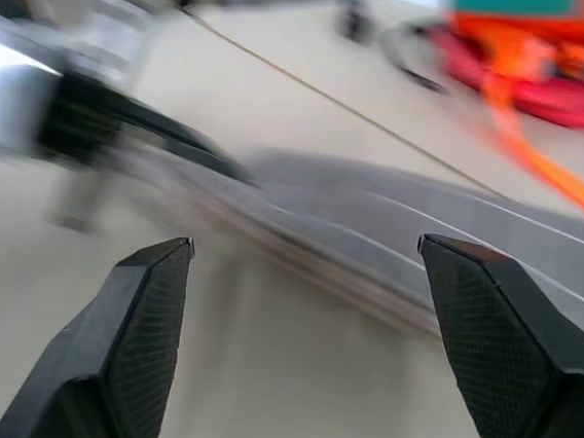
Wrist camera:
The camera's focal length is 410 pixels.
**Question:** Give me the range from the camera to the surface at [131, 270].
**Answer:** 74 mm

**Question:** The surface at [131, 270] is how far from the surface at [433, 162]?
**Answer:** 279 mm

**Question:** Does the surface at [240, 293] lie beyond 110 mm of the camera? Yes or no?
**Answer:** yes

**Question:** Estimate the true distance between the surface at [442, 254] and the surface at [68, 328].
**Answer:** 74 mm

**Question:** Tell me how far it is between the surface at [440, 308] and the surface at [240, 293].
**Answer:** 118 mm

